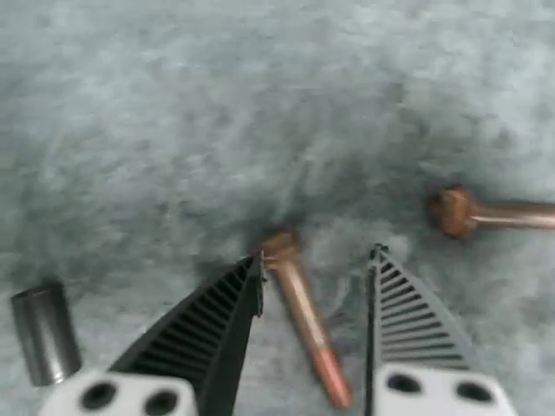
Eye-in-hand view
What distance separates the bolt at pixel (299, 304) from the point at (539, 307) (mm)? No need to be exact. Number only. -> 92
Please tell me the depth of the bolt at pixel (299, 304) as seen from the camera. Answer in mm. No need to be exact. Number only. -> 148
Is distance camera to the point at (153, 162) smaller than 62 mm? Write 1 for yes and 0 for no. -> 0
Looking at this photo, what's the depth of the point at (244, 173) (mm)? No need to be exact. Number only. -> 149
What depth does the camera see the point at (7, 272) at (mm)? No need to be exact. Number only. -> 150
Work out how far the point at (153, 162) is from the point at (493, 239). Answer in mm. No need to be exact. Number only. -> 132
